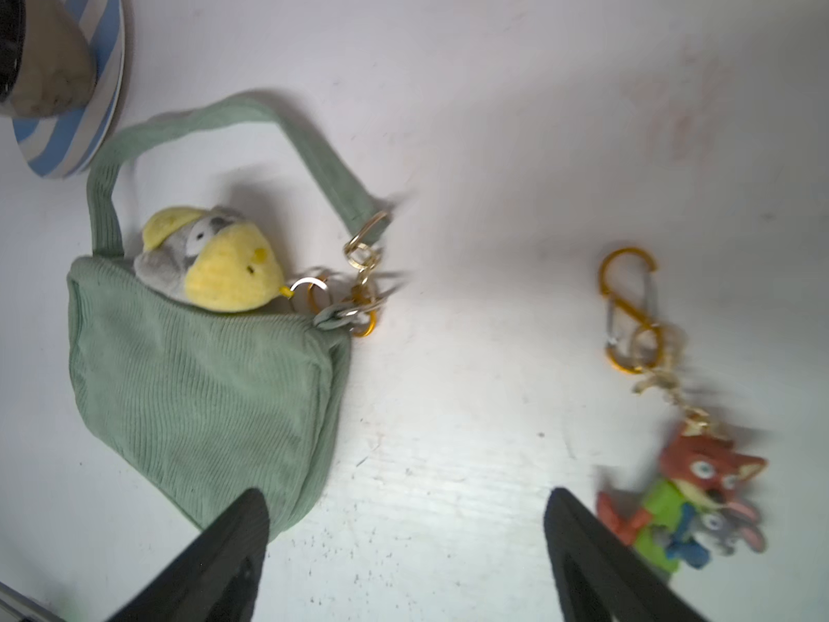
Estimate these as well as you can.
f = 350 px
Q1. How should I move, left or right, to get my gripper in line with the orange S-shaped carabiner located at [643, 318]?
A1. Right.

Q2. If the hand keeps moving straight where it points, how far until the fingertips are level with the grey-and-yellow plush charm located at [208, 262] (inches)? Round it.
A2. Approx. 5 in.

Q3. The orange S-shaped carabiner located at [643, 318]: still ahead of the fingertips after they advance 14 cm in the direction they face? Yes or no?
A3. No.

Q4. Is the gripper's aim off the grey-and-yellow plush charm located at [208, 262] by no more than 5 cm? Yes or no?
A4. No.

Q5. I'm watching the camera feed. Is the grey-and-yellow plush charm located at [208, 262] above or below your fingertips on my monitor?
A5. Above.

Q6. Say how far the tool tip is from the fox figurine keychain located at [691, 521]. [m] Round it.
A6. Approx. 0.12 m.

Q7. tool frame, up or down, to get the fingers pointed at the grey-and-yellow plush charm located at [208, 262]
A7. Up.

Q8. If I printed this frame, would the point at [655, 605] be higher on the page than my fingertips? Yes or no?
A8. No.

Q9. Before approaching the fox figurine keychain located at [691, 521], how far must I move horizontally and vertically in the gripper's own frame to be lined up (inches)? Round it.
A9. Right: 4 in, down: 2 in.

